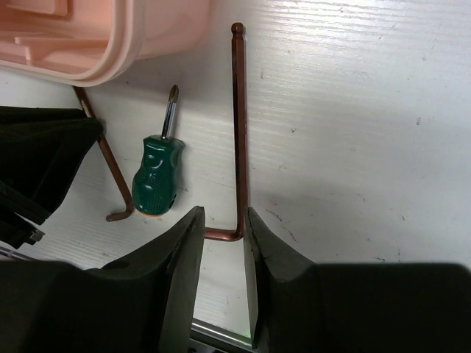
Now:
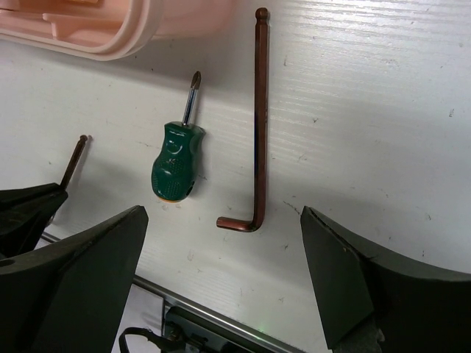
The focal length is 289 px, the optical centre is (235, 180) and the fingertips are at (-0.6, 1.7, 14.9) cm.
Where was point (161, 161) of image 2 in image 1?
[141, 176]
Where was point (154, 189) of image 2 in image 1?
[135, 204]
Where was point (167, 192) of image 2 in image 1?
[149, 207]
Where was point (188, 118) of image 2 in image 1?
[166, 132]
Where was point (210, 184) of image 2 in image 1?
[191, 196]
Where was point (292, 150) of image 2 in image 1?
[272, 160]
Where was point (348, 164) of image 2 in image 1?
[326, 171]
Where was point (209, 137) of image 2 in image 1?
[188, 149]
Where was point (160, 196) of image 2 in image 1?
[142, 211]
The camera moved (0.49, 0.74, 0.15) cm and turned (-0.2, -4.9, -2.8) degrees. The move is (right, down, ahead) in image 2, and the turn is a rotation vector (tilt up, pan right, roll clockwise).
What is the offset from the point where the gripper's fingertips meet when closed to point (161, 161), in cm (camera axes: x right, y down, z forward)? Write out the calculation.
Match in image 1: (141, 176)
Lens distortion: small
Without the rotation = (141, 176) rotated by (0.2, 4.9, 2.8) degrees = (168, 171)
Shift in y = 171 − 161 = 10 px
Pixels from centre = 171 − 180 = -9 px
Depth = (focal length × move down − pixels from centre × move ahead) ÷ shift = (289 × 0.74 − (-9) × 0.15) ÷ 10 = (213.86 − (-1.35)) ÷ 10 = 215.21 ÷ 10 = 21.5 cm
Right of the camera = (x − centre x) × depth ÷ focal length = (161 − 235) × 21.5 ÷ 289 = -5.5 cm
Down from the camera = (y − centre y) × depth ÷ focal length = (161 − 180) × 21.5 ÷ 289 = -1.4 cm
From the fingertips = (right, down, depth) − fingertips = (-5.5, -1.4, 21.5) − (-0.6, 1.7, 14.9) = (-4.9, -3.1, 6.6) cm
Would closing now pinch that exact spot? no
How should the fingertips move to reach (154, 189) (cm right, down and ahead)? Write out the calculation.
Match in image 1: (135, 204)
Lens distortion: small
Without the rotation = (135, 204) rotated by (0.2, 4.9, 2.8) degrees = (161, 198)
Shift in y = 198 − 189 = 9 px, too small to triangulate
Depth by eye ≈ 22.1 cm
Right of the camera = (x − centre x) × depth ÷ focal length = (154 − 235) × 22.1 ÷ 289 = -6.2 cm
Down from the camera = (y − centre y) × depth ÷ focal length = (189 − 180) × 22.1 ÷ 289 = 0.7 cm
From the fingertips = (right, down, depth) − fingertips = (-6.2, 0.7, 22.1) − (-0.6, 1.7, 14.9) = (-5.6, -1.0, 7.2) cm
Would closing now pinch that exact spot? no
